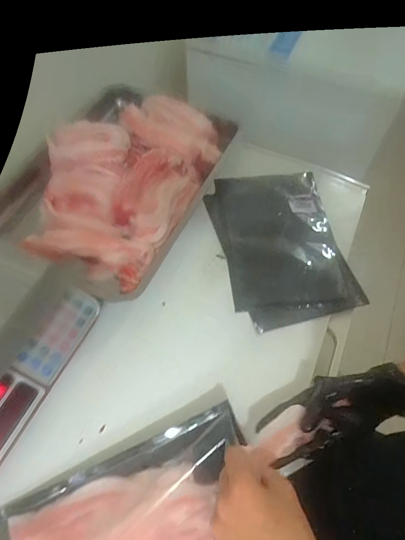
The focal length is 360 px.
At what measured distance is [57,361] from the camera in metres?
0.49

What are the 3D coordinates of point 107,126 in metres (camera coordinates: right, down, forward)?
(-0.171, -0.259, 0.657)

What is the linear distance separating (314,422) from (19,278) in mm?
424

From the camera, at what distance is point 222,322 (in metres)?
0.58

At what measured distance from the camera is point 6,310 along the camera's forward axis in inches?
18.35

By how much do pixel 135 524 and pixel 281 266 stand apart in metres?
0.42

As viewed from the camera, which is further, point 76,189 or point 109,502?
point 76,189

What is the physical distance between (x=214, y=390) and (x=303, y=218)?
1.180 ft

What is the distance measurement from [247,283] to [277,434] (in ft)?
0.77

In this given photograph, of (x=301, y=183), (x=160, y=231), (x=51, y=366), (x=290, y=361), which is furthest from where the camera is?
(x=301, y=183)

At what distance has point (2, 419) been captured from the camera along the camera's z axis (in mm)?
443

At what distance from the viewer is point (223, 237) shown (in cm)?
66.3

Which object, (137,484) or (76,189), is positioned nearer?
(137,484)

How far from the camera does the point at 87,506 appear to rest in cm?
42.2

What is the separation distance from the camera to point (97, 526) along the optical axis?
408 mm

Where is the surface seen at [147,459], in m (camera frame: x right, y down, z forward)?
(-0.068, 0.234, 0.448)

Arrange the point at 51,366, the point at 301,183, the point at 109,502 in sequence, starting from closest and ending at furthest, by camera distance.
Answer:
the point at 109,502 → the point at 51,366 → the point at 301,183

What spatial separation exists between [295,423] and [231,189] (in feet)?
1.41

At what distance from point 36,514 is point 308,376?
1.294ft

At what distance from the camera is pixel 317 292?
595mm

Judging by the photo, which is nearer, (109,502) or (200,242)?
(109,502)

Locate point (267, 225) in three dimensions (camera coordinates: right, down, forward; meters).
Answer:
(0.119, -0.081, 0.667)

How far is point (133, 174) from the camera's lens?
0.64m
